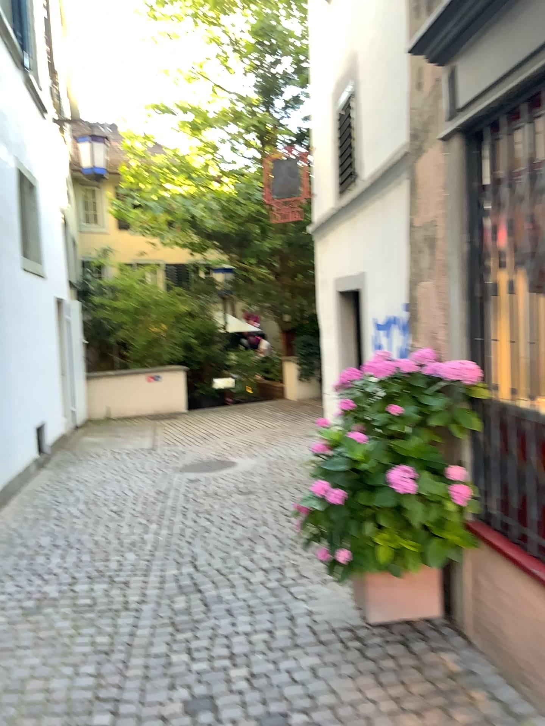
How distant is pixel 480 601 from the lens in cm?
271

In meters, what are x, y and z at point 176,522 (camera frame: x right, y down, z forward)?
(-0.78, 1.38, 5.00)

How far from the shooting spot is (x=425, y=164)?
323cm

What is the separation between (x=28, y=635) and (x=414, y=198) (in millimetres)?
3107

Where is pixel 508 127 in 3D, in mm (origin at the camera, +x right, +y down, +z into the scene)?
(924, -888, 2365)

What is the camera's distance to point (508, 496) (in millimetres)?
2555

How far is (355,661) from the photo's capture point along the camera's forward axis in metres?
2.65

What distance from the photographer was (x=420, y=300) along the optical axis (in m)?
3.43

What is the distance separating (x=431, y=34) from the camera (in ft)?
8.81

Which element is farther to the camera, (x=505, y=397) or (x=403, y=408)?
(x=403, y=408)

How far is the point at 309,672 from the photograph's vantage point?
8.52 ft

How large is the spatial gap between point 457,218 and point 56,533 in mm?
3862

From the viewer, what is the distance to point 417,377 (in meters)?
2.73

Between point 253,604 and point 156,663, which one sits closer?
point 156,663

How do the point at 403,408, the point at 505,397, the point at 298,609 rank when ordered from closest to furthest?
the point at 505,397, the point at 403,408, the point at 298,609

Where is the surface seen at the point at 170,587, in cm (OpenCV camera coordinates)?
(-61, 140, 365)

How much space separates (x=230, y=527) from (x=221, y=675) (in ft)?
6.94

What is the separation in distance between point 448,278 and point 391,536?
1.18 m

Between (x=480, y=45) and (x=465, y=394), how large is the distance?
4.67 feet

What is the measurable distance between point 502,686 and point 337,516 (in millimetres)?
922

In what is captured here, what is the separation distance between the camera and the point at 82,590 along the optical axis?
3.65m

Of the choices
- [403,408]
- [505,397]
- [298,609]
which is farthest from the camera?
[298,609]
